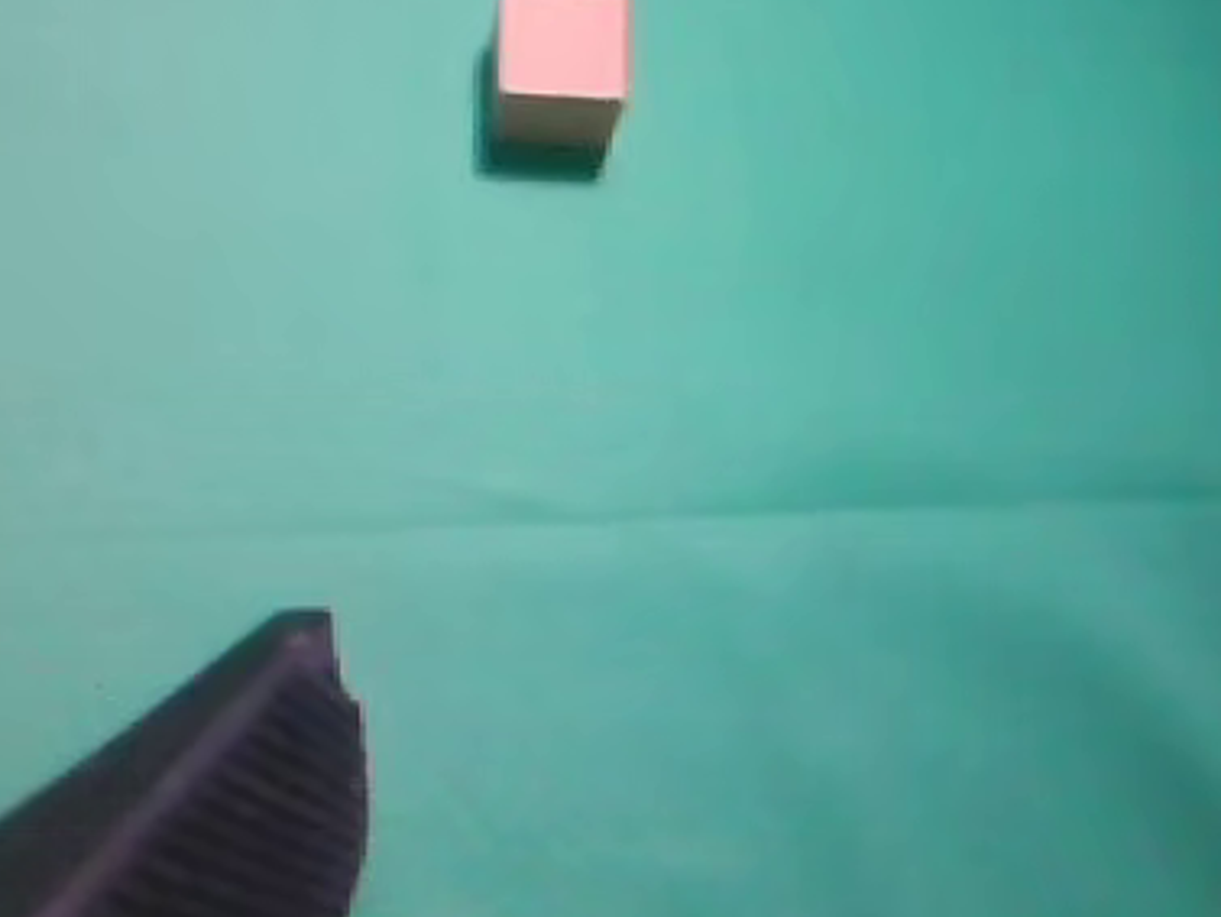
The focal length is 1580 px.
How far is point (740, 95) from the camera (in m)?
0.419
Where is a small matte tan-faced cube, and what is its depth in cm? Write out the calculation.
Pixel: (561, 76)
Edge pixels: (497, 63), (629, 63)
Span in the image = 629 - 497 = 132 px
Actual span ≈ 3.1 cm
Depth = focal length × actual span / span in the image = 1580 × 3.1 / 132 = 37.1 cm
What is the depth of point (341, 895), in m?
0.115
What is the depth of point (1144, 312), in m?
0.430
